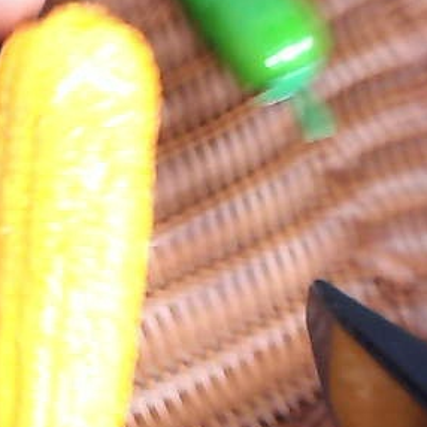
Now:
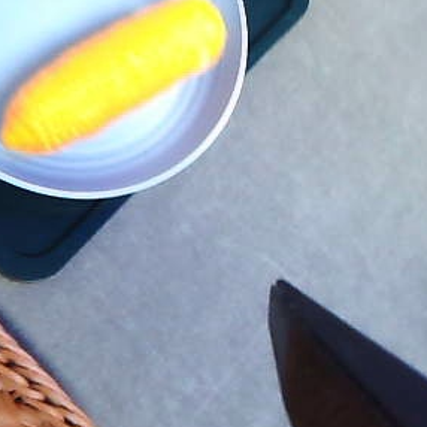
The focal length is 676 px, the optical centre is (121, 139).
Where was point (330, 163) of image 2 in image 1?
out of view
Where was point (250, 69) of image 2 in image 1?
out of view
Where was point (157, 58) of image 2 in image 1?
out of view
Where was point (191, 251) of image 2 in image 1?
out of view
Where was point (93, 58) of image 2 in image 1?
out of view
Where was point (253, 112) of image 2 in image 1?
out of view
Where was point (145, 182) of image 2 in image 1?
out of view
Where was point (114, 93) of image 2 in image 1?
out of view
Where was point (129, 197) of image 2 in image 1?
out of view
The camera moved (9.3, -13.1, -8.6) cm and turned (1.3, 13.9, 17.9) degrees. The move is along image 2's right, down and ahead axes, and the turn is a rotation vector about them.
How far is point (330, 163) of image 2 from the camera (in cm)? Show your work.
Same point in image 1: out of view, so can't triangulate
Depth by eye ≈ 43.0 cm
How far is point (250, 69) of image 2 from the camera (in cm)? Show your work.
Same point in image 1: out of view, so can't triangulate
Depth by eye ≈ 43.1 cm
